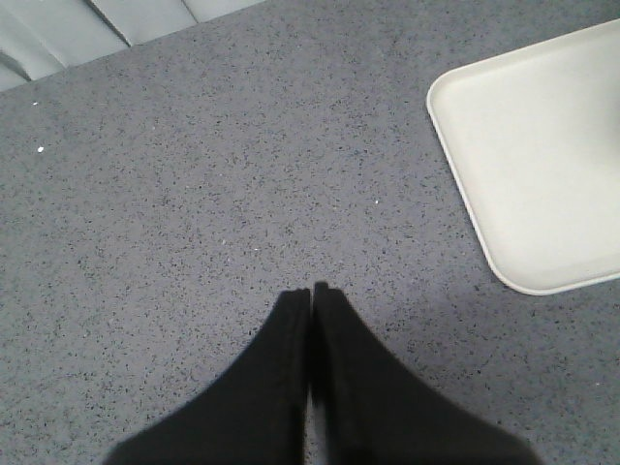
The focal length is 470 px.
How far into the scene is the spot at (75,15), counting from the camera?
approximately 53.5 centimetres
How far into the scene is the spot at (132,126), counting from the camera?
approximately 52.7 centimetres
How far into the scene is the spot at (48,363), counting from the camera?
approximately 42.3 centimetres
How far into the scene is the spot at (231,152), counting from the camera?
approximately 47.9 centimetres
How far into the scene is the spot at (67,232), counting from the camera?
approximately 48.3 centimetres
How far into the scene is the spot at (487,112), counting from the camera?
approximately 42.4 centimetres
